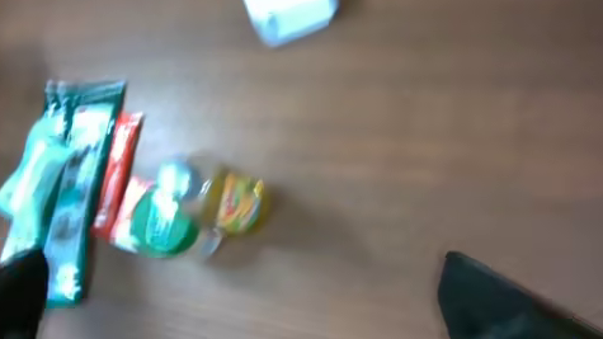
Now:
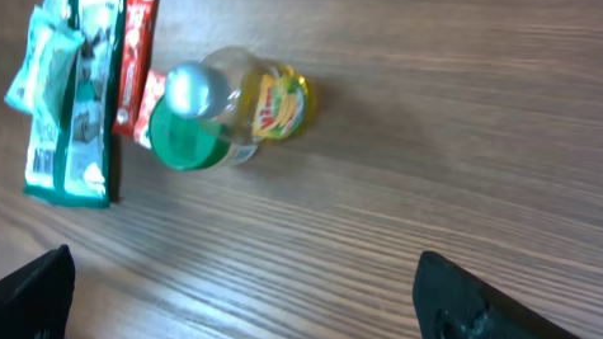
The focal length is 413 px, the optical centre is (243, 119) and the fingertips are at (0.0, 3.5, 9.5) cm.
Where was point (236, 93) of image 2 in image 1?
[208, 183]
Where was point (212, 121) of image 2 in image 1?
[188, 204]
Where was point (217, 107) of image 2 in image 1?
[194, 191]
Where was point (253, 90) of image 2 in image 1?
[220, 183]
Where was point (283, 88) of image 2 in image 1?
[243, 186]
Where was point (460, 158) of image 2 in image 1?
[377, 246]
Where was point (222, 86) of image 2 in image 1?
[198, 176]
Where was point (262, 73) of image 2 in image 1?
[227, 171]
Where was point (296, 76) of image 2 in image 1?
[253, 180]
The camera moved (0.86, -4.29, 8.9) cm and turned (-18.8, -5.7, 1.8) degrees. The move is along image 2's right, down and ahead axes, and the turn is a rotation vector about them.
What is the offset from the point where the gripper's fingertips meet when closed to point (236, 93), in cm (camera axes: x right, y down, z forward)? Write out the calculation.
Same point in image 1: (208, 183)
Lens distortion: small
With the camera's turn undone = (208, 183) rotated by (18.8, 5.7, -1.8) degrees = (249, 47)
Shift in y = 47 - 93 = -46 px
Pixels from centre = 47 - 119 = -72 px
Depth = (focal length · move down - pixels from centre · move ahead) / shift = (413 · (-4.29) - (-72) · 8.9) / (-46) = (-1771.77 - (-640.8)) / (-46) = -1130.97 / (-46) = 24.6 cm
Right of the camera = (x - centre x) · depth / focal length = (236 - 243) · 24.6 / 413 = -0.4 cm
Down from the camera = (y - centre y) · depth / focal length = (93 - 119) · 24.6 / 413 = -1.5 cm
Offset = (right, down, depth) - fingertips = (-0.4, -1.5, 24.6) - (0.0, 3.5, 9.5) = (-0.4, -5.0, 15.1) cm
Between the fingers? no
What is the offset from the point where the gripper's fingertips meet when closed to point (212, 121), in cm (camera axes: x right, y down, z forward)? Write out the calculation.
Same point in image 1: (188, 204)
Lens distortion: small
With the camera's turn undone = (188, 204) rotated by (18.8, 5.7, -1.8) degrees = (231, 68)
Shift in y = 68 - 121 = -53 px
Pixels from centre = 68 - 119 = -51 px
Depth = (focal length · move down - pixels from centre · move ahead) / shift = (413 · (-4.29) - (-51) · 8.9) / (-53) = (-1771.77 - (-453.9)) / (-53) = -1317.87 / (-53) = 24.9 cm
Right of the camera = (x - centre x) · depth / focal length = (212 - 243) · 24.9 / 413 = -1.9 cm
Down from the camera = (y - centre y) · depth / focal length = (121 - 119) · 24.9 / 413 = 0.1 cm
Offset = (right, down, depth) - fingertips = (-1.9, 0.1, 24.9) - (0.0, 3.5, 9.5) = (-1.9, -3.4, 15.4) cm
Between the fingers? no
